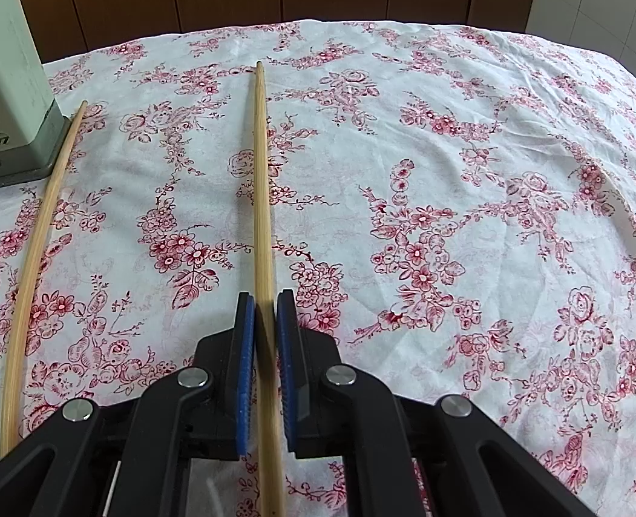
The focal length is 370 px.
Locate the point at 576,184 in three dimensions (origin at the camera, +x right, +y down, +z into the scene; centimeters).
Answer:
(16.0, -3.8, 18.6)

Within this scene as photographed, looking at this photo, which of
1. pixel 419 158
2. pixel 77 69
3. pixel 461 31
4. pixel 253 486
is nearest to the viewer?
pixel 253 486

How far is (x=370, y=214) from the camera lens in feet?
0.540

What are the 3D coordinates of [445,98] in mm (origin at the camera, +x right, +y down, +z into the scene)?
(90, -105, 227)

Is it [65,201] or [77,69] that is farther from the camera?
[77,69]

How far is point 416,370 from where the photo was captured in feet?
0.409

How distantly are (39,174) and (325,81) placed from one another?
189 millimetres

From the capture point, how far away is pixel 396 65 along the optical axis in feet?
0.811

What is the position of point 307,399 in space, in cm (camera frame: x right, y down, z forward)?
(-0.1, 3.0, 7.6)

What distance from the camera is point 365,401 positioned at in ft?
0.237

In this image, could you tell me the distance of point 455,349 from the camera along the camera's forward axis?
0.129m

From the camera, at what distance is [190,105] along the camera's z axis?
203 millimetres

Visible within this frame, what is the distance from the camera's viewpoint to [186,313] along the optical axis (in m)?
0.132

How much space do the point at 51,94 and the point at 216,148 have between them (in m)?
0.114

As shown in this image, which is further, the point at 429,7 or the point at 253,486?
the point at 429,7

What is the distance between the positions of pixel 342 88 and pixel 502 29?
1.670 m

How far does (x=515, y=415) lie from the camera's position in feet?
0.377

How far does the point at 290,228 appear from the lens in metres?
0.157

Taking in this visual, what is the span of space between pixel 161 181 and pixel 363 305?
111 millimetres

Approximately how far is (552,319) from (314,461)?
11.1 cm

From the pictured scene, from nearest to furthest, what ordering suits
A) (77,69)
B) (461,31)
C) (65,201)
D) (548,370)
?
(548,370), (65,201), (77,69), (461,31)

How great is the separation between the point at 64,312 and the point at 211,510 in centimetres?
9.5

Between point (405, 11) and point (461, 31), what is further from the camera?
point (405, 11)
